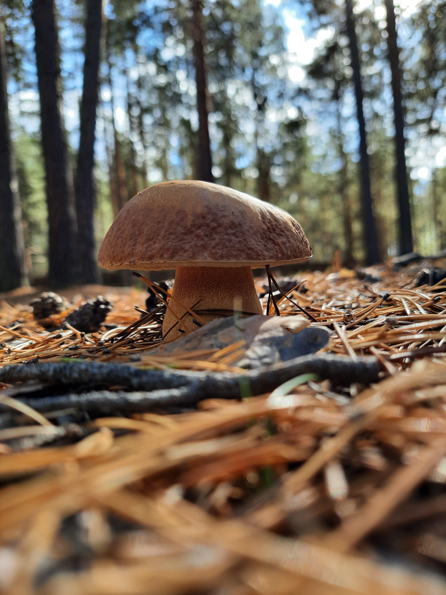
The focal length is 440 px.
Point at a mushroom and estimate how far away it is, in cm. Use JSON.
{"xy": [203, 247], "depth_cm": 21.4}
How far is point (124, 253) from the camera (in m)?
0.221
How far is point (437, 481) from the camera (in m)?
0.167
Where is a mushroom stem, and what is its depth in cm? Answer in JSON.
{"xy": [210, 294], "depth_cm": 23.6}
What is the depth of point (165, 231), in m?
0.217
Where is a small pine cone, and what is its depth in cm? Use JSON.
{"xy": [90, 315], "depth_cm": 27.3}
